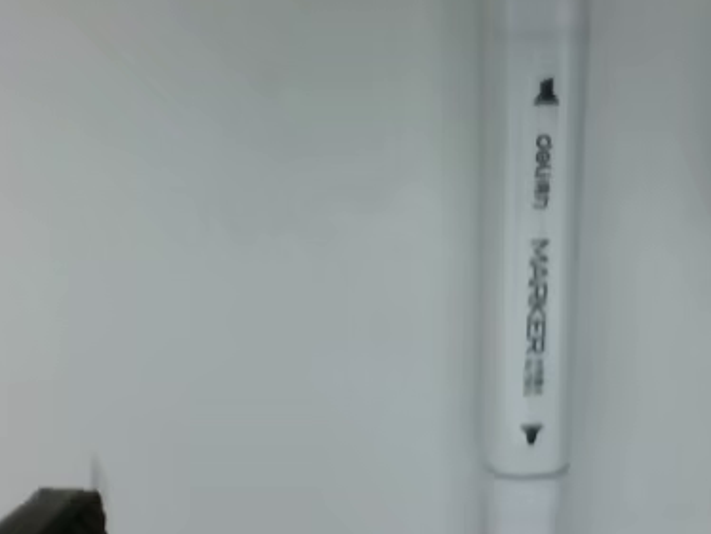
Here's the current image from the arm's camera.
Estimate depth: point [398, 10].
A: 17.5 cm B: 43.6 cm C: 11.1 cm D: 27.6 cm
A
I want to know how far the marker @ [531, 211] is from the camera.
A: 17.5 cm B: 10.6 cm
A
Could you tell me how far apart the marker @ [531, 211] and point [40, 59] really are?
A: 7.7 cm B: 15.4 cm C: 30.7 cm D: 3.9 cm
A
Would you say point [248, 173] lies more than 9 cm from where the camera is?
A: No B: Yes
B
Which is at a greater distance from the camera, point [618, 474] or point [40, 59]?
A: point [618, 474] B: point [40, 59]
A
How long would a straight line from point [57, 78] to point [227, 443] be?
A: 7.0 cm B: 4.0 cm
A
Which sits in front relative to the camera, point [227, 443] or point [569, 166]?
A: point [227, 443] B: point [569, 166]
B
